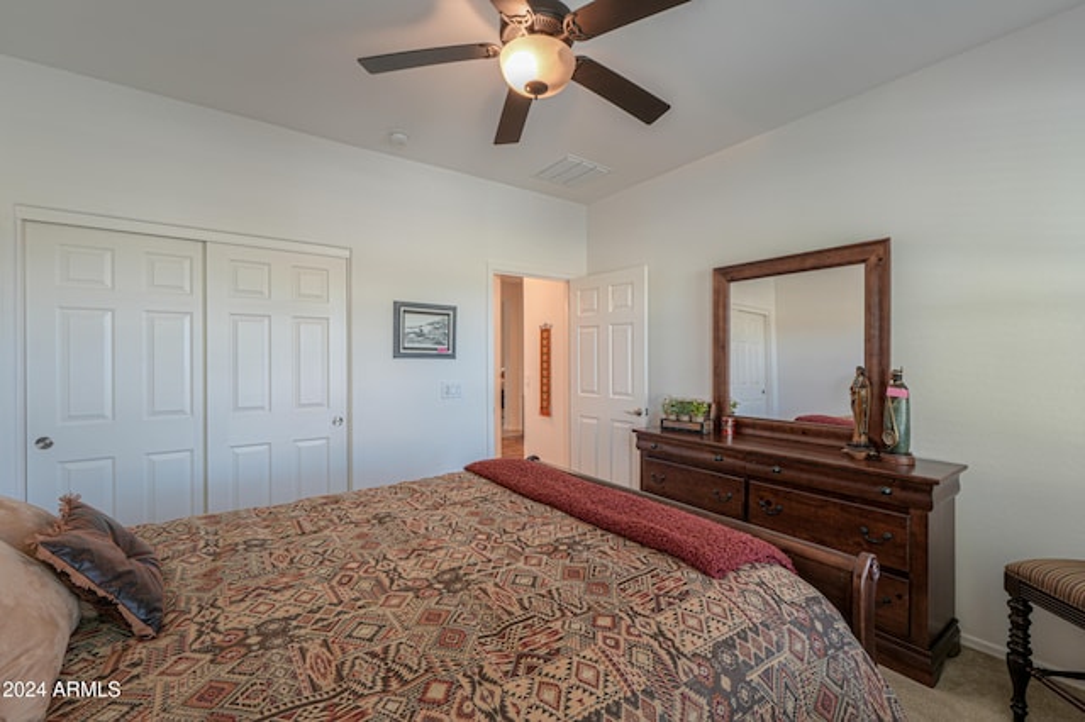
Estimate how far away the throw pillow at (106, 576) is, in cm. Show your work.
Endpoints: (37, 535), (162, 625)
Actual size ≈ 33.9 cm
Size in the image = sqrt((162 - 37)^2 + (625 - 535)^2) = 154 px
Focal length ≈ 470 px
Distance = focal length * actual size / size in the image = 470 * 33.9 / 154 = 103.5 cm
